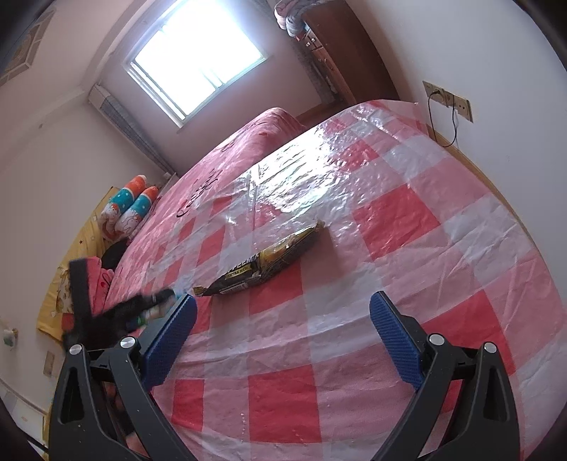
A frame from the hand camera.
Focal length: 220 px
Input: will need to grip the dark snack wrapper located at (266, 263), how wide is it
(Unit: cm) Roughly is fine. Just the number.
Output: 3
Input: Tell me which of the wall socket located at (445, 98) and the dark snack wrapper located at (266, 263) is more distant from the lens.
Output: wall socket
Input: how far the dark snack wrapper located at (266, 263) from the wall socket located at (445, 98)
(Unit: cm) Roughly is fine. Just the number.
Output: 97
